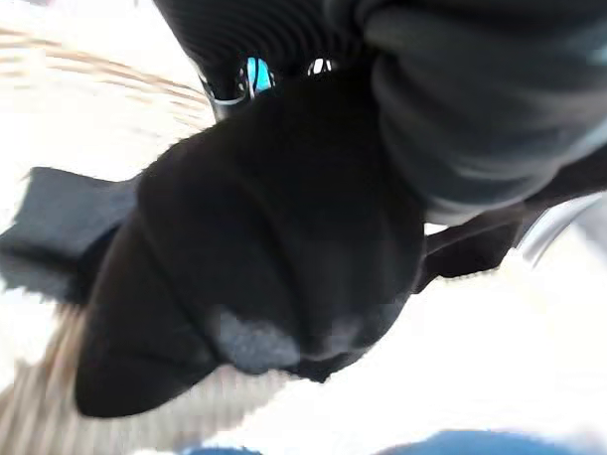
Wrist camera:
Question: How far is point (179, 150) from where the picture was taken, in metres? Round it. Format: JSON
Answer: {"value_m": 0.07}

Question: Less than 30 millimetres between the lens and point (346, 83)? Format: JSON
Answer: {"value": false}

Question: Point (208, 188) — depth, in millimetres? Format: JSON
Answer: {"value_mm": 70}

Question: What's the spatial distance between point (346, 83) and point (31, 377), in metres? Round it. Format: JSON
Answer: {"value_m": 0.12}

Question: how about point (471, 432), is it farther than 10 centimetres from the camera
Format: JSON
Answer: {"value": false}

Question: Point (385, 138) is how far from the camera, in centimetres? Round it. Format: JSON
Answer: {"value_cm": 7}

